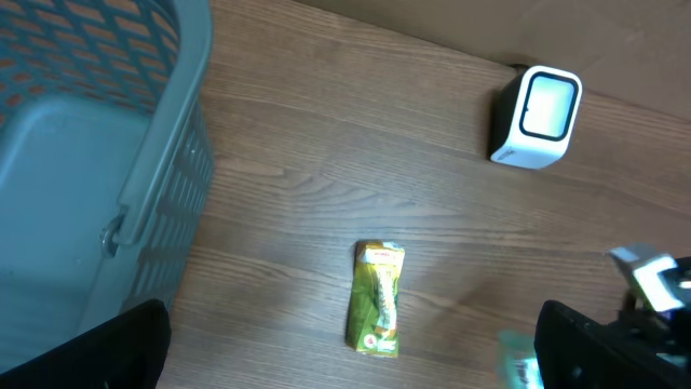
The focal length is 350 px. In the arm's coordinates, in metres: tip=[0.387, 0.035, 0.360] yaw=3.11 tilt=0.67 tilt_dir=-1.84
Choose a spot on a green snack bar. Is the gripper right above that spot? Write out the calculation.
Green snack bar: pixel (373, 314)
Spot straight below the gripper: (292, 275)
Gap right in the picture ≈ 0.095 m
Gap up in the picture ≈ -0.044 m
Picture right, in the arm's axes = (cos(yaw), sin(yaw)) = (cos(3.11), sin(3.11)) = (-1.000, 0.032)
Picture up, in the arm's axes = (-sin(yaw), cos(yaw)) = (-0.032, -1.000)
Move = gap right * picture right + gap up * picture up = 0.095 * (-1.000, 0.032) + (-0.044) * (-0.032, -1.000) = (-0.094, 0.047) m
Goal = tip + move = (0.387, 0.035) + (-0.094, 0.047) = (0.293, 0.082) m
Distance to move = sqrt((-0.094)^2 + 0.047^2) = 0.105 m
Lined up (within 0.02 m)? 0.105 >= 0.02, so no
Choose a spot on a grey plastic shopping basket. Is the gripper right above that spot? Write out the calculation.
Grey plastic shopping basket: pixel (106, 162)
Spot straight below the gripper: (292, 275)
Gap right in the picture ≈ -0.230 m
Gap up in the picture ≈ 0.133 m
Picture right, in the arm's axes = (cos(yaw), sin(yaw)) = (cos(3.11), sin(3.11)) = (-1.000, 0.032)
Picture up, in the arm's axes = (-sin(yaw), cos(yaw)) = (-0.032, -1.000)
Move = gap right * picture right + gap up * picture up = -0.230 * (-1.000, 0.032) + 0.133 * (-0.032, -1.000) = (0.226, -0.140) m
Goal = tip + move = (0.387, 0.035) + (0.226, -0.140) = (0.613, -0.105) m
Distance to move = sqrt(0.226^2 + (-0.140)^2) = 0.266 m
Lined up (within 0.02 m)? 0.266 >= 0.02, so no
